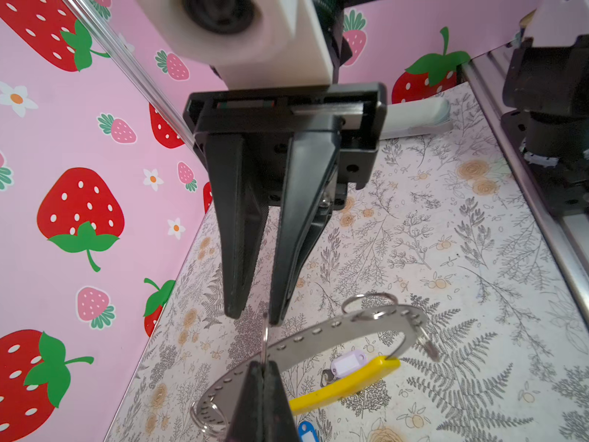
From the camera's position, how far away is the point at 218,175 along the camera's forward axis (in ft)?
0.377

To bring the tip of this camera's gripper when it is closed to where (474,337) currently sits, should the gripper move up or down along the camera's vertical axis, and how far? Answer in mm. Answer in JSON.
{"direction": "down", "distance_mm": 69}

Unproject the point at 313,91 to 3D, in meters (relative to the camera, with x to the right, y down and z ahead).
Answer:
(0.008, -0.057, 0.123)

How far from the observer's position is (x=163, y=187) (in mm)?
707

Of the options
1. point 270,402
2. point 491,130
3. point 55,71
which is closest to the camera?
point 270,402

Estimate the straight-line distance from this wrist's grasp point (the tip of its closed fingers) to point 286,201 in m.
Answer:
0.066

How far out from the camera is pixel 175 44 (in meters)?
0.077

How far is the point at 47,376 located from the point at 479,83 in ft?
3.251

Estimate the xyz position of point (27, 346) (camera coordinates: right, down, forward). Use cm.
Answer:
(-49.7, 21.7, 38.9)

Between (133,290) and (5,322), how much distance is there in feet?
0.755

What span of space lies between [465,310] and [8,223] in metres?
0.753

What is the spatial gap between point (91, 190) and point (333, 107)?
65.2 centimetres

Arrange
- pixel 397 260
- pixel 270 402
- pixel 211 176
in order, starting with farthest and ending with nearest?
pixel 397 260
pixel 211 176
pixel 270 402

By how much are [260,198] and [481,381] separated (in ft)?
0.985

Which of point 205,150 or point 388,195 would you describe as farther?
point 388,195

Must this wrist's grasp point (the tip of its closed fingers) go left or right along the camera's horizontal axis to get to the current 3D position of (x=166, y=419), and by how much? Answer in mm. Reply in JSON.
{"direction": "left", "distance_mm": 218}

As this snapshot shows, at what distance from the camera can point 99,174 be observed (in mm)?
557

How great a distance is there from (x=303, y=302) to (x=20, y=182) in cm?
59.2

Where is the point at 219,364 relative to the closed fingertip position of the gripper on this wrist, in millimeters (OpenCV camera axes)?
(-124, 189, 333)

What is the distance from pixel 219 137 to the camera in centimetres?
11.8

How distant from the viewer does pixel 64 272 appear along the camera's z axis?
0.460m

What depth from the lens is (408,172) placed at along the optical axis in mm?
491

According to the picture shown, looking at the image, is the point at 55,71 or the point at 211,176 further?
the point at 55,71

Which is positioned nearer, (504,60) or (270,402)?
(270,402)

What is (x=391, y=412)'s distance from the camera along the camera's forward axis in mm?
288

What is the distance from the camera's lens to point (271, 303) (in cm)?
10.7

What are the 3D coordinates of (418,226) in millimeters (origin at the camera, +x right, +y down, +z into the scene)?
(191, 9, 416)
